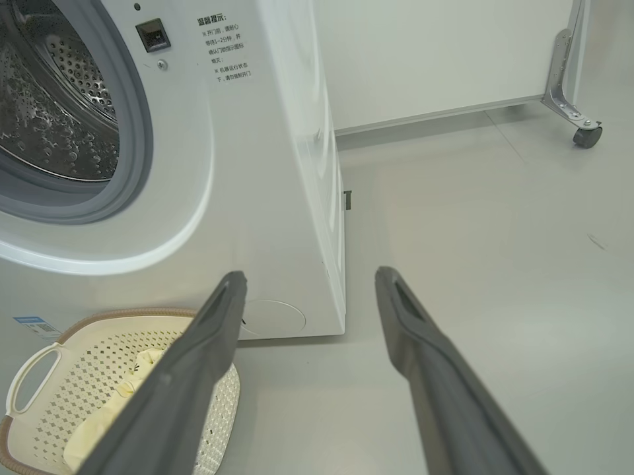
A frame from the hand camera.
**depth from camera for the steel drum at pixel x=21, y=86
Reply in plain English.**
It's about 51.7 centimetres away.

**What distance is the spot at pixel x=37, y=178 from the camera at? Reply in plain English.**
42.5 centimetres, roughly.

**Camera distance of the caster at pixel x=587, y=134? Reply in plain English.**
The camera is 77.9 centimetres from the caster at pixel x=587, y=134.

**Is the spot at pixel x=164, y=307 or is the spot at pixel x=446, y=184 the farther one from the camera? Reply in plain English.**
Probably the spot at pixel x=446, y=184.

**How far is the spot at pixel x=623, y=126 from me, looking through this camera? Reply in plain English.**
Somewhere near 82.9 centimetres.

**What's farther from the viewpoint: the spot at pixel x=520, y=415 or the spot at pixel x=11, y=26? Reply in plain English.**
It would be the spot at pixel x=11, y=26.

